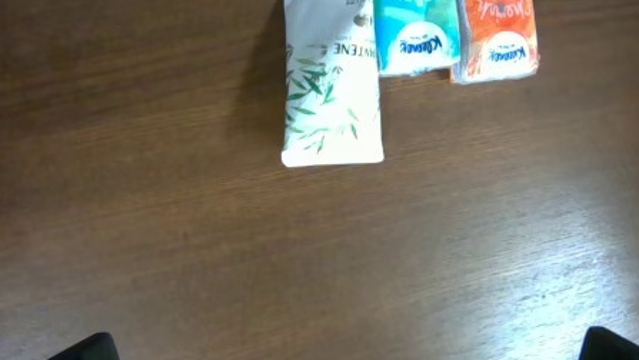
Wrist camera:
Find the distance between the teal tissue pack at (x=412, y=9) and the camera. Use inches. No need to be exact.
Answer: 11 inches.
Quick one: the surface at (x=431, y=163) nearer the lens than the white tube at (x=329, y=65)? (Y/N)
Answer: N
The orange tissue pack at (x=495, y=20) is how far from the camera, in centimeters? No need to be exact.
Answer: Depth: 28 centimeters.
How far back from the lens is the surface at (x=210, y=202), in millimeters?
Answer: 300 millimeters.
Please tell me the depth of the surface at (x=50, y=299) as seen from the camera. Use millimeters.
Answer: The depth is 290 millimeters.
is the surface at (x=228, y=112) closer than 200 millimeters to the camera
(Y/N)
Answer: N
